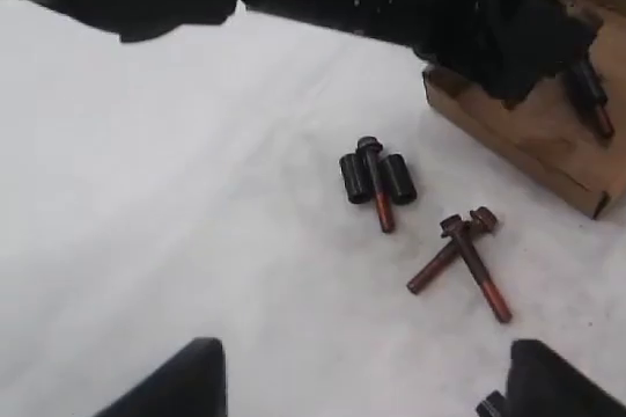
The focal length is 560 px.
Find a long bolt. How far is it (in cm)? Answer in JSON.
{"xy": [454, 225], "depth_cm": 36.8}
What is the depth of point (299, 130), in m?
0.447
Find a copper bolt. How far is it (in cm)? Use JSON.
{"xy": [481, 224], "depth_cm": 36.9}
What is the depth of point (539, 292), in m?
0.358
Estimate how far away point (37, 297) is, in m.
0.429
